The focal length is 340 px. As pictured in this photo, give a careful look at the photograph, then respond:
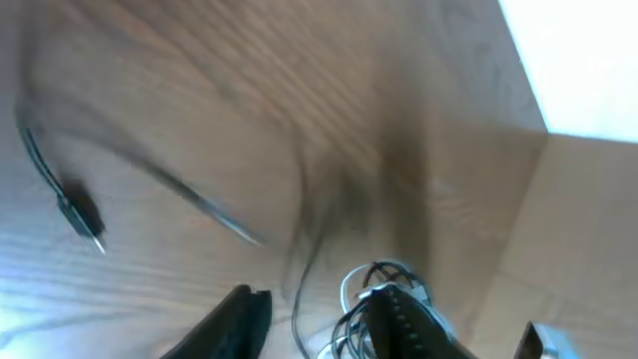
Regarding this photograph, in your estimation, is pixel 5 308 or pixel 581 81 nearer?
pixel 5 308

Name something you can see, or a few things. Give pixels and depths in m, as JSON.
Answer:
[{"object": "plug", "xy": [81, 214], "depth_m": 0.224}]

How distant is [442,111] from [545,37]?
0.863 feet

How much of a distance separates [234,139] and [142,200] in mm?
85

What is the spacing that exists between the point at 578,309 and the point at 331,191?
0.787 meters

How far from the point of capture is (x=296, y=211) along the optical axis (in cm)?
35.8

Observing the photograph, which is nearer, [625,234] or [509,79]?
[509,79]

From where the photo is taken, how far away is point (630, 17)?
19.26 inches

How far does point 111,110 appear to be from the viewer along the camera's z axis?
221 mm

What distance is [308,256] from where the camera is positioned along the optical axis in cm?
38.8

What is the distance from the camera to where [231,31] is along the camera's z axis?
0.862ft

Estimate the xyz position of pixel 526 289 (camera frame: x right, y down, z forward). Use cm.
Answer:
(53.8, 28.5, 87.9)

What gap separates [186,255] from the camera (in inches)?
11.17

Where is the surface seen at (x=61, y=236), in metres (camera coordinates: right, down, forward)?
(-0.165, 0.037, 0.219)

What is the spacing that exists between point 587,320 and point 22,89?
105.7cm

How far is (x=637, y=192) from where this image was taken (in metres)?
0.788

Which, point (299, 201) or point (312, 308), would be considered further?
point (312, 308)

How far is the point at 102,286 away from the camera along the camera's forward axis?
0.798ft
